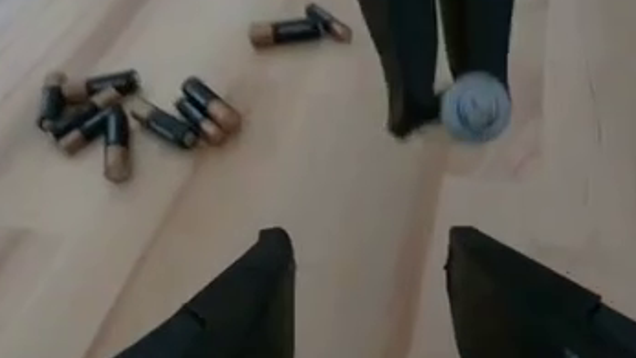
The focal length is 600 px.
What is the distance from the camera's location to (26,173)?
349 millimetres

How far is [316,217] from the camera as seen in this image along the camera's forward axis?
0.988 feet

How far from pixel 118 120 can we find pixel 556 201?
247mm

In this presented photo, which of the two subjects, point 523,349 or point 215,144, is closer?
point 523,349

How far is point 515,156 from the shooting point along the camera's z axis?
31.0 centimetres

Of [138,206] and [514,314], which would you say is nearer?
[514,314]

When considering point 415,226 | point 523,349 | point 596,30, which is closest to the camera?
point 523,349

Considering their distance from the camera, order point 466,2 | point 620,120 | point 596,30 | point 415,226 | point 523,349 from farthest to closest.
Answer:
point 596,30, point 620,120, point 415,226, point 466,2, point 523,349

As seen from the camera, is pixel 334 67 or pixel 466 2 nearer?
pixel 466 2

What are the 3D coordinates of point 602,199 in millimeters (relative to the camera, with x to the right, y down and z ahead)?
(136, 9, 286)

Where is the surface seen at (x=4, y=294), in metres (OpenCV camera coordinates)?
(-0.157, 0.058, 0.294)

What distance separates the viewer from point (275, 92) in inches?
14.51

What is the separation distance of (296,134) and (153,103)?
9.4 centimetres

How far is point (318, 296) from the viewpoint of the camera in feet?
0.892

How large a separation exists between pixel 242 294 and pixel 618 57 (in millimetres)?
341

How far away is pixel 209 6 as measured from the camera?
17.54 inches

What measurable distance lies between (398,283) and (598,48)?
7.97 inches

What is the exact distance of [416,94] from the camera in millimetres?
106

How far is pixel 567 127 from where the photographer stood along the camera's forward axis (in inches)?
12.56

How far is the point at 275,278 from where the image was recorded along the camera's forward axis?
0.084 m

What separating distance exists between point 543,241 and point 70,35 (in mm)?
365

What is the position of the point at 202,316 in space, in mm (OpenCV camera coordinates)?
(-14, 17, 72)

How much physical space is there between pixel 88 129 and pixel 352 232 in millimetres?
178
